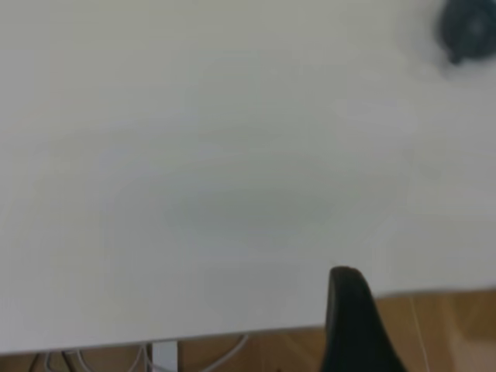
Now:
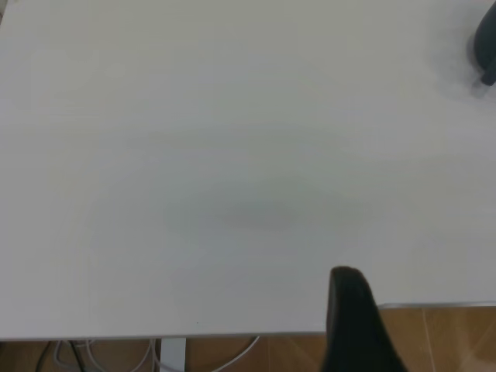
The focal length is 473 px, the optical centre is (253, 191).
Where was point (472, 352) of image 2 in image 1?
[461, 332]
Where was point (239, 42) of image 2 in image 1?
[207, 36]
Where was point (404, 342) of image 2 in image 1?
[394, 327]
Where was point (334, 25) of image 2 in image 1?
[302, 15]
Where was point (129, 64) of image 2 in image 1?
[95, 65]
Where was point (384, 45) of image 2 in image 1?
[353, 32]
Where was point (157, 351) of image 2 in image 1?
[149, 354]
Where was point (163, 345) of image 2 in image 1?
[154, 348]
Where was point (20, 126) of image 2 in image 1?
out of view
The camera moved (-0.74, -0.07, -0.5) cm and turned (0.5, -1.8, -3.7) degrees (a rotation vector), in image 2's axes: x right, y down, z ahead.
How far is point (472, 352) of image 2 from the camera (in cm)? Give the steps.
Same point in image 1: (461, 332)
Lens distortion: small
Corrected for the turn = (461, 332) rotated by (-0.5, 1.8, 3.7) degrees = (470, 352)
Disparity in x = 470 − 472 = -2 px, too small to triangulate
Estimated depth ≈ 112.9 cm
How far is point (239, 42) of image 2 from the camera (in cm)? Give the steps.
Same point in image 1: (207, 36)
Lens distortion: small
Corrected for the turn = (207, 36) rotated by (-0.5, 1.8, 3.7) degrees = (232, 39)
Disparity in x = 232 − 239 = -7 px, too small to triangulate
Estimated depth ≈ 55.6 cm
